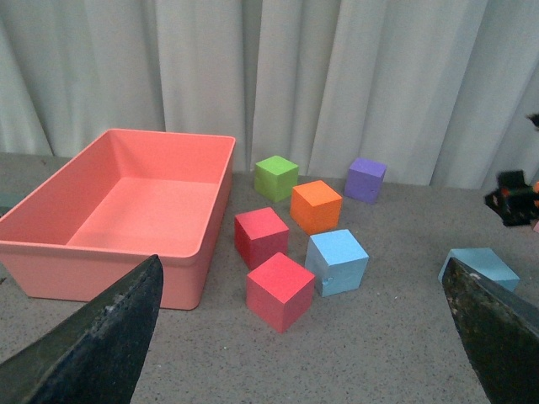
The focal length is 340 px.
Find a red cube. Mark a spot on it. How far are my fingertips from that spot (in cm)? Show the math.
Where the fingertips would meet: at (303, 267), depth ≈ 10.2 cm
Red cube: at (280, 285), depth ≈ 38.5 cm
Forward = object depth - fingertip depth = 38.5 - 10.2 = 28.3 cm
Right of the fingertips ≈ 0.2 cm
Down from the fingertips ≈ 7.2 cm
Total distance = sqrt(forward^2 + right^2 + down^2) = sqrt(28.3^2 + 0.2^2 + 7.2^2) = 29.2 cm
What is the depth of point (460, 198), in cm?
69.6
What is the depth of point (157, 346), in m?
0.376
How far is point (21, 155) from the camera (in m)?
0.744
